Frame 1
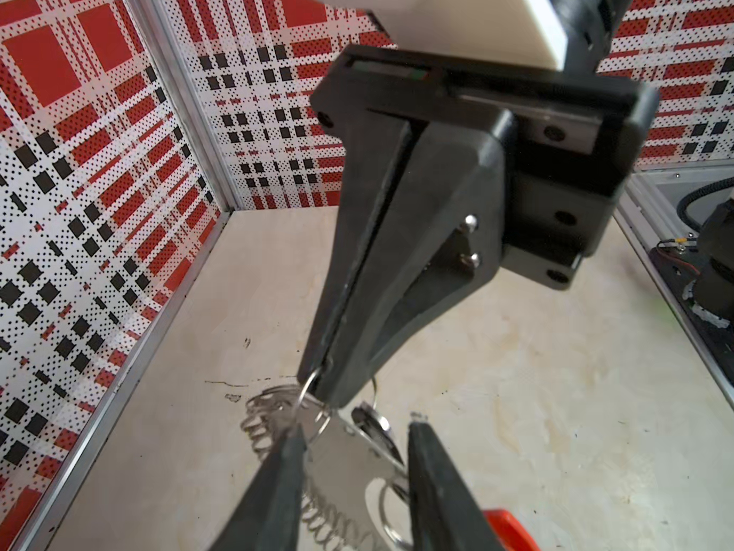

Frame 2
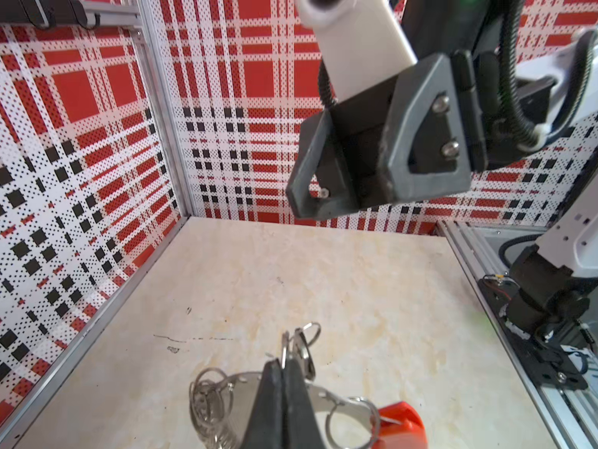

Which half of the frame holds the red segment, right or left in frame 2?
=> left
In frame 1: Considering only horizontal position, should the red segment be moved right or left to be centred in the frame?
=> right
